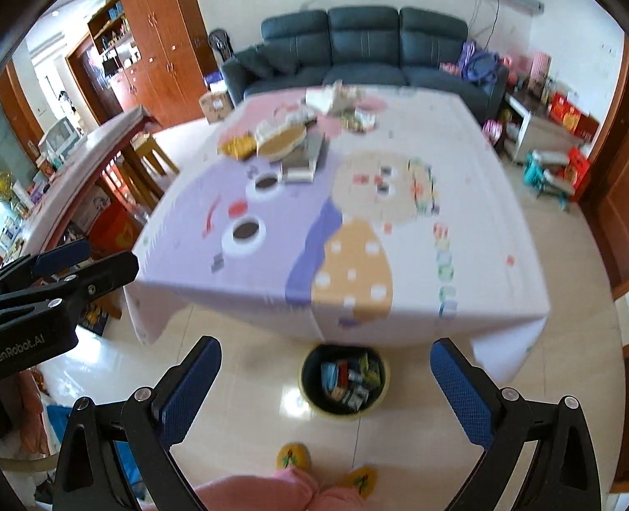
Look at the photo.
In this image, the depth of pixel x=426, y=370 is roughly seventy-eight centimetres.
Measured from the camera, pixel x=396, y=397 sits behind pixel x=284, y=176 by thirty-four centimetres.
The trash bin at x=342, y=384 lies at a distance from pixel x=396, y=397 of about twenty-two centimetres.
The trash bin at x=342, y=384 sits seventy-two centimetres from the camera.
